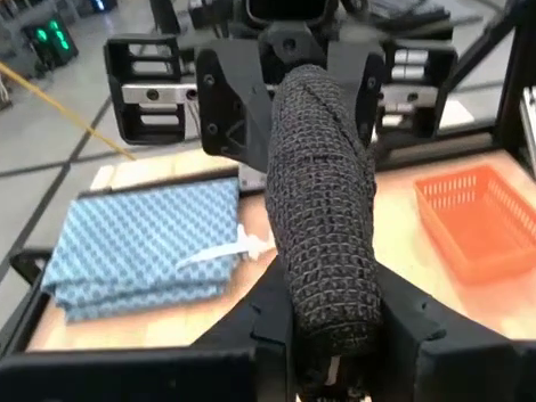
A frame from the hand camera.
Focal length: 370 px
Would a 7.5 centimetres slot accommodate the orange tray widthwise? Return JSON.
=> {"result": false}
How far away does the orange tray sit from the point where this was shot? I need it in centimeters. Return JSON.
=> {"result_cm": 49}
